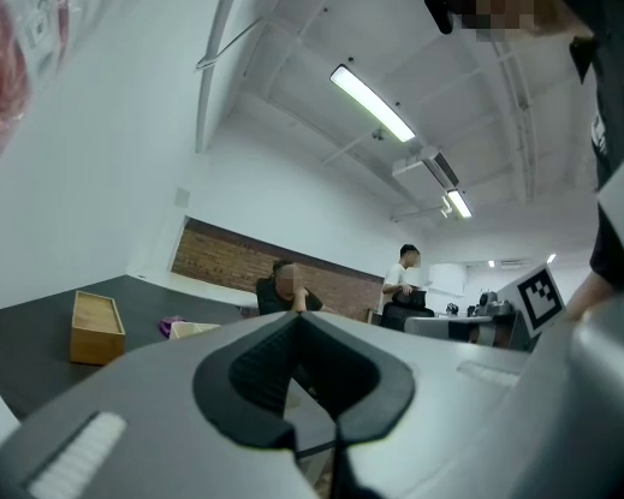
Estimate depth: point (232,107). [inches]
Approx. 75.9 in.

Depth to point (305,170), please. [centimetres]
Approx. 262.9 cm.

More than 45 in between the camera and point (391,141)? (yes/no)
Yes.

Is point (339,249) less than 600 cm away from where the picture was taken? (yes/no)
Yes.

